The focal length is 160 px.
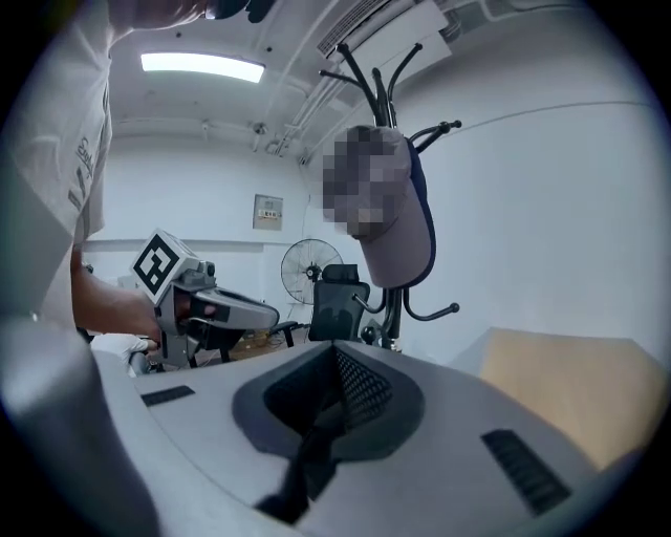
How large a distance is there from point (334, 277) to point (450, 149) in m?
1.392

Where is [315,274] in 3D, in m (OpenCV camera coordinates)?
(-0.250, 0.131, 1.821)

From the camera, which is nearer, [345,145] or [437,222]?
[345,145]

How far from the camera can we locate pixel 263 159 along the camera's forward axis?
2084 millimetres

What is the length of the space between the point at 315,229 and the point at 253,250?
95.8cm

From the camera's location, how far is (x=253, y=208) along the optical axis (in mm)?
2058

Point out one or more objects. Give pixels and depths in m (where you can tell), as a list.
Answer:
- rack (390, 298): 0.292 m
- black strap (305, 462)

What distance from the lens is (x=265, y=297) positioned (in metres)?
2.237

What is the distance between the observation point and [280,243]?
234.0 centimetres

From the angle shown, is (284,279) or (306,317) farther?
(306,317)

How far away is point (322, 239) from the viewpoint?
2.189m

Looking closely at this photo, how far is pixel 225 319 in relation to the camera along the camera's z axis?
0.150 meters

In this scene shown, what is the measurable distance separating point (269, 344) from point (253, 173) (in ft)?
8.304

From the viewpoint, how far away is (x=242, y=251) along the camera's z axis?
2.024 m

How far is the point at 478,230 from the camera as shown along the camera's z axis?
80.0cm

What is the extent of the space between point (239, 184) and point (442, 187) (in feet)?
7.946

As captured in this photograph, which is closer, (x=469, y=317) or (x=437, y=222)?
(x=469, y=317)

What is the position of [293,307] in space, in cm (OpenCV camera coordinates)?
(-71.4, 73.6, 249.5)
